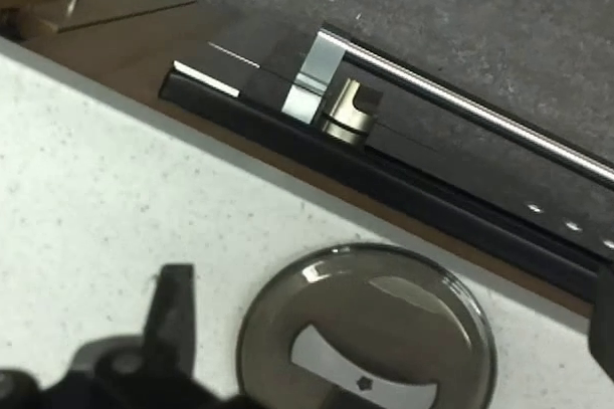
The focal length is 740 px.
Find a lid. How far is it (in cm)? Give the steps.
Pixel: (363, 327)
Edges: (237, 356), (490, 336)
Span in pixels = sqrt((490 - 237)**2 + (356 - 336)**2) = 254 px
Real span ~ 10.9 cm
Distance = focal length * real span / span in pixels = 740 * 10.9 / 254 = 31.8 cm
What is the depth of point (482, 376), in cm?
31.5
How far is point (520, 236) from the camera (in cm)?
44.7
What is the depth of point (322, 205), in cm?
31.7
